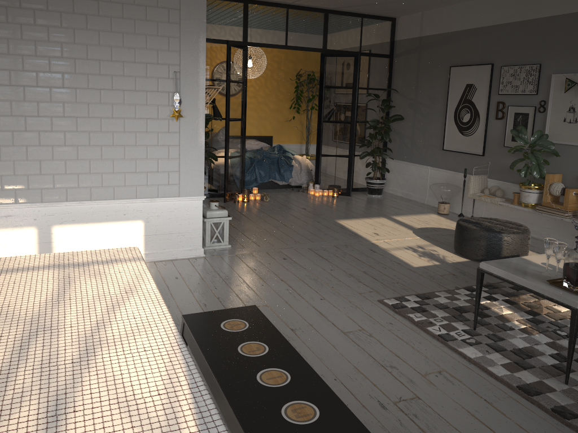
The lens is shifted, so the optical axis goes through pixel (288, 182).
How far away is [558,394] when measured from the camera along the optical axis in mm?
2686

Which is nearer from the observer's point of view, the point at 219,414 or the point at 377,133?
the point at 219,414

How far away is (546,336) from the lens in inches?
132

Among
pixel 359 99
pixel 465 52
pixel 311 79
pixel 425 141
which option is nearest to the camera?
pixel 465 52

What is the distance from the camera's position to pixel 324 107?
8.19 meters

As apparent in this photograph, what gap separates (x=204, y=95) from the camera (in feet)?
15.1

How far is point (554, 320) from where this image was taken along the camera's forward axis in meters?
3.63

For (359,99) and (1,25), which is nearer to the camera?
(1,25)

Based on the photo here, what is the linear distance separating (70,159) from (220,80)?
3.60 m

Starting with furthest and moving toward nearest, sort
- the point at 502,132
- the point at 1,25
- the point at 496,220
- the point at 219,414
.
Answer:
the point at 502,132, the point at 496,220, the point at 1,25, the point at 219,414

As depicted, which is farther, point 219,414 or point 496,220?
point 496,220

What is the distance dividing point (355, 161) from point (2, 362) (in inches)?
299

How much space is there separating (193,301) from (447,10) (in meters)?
5.86

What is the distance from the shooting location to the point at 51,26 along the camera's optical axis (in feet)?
13.1

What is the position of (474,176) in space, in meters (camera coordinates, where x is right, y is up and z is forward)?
(2.48, 0.08, 6.65)

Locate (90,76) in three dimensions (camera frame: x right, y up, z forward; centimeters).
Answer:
(-166, 88, 418)

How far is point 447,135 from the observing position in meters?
7.43

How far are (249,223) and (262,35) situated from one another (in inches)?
122

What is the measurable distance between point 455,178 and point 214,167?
11.8 ft

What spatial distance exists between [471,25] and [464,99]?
102 cm

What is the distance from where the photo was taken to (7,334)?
4.98 ft

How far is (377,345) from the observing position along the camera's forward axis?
10.5 ft

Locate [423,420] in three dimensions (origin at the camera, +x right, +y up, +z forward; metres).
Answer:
(0.66, -1.17, 2.45)
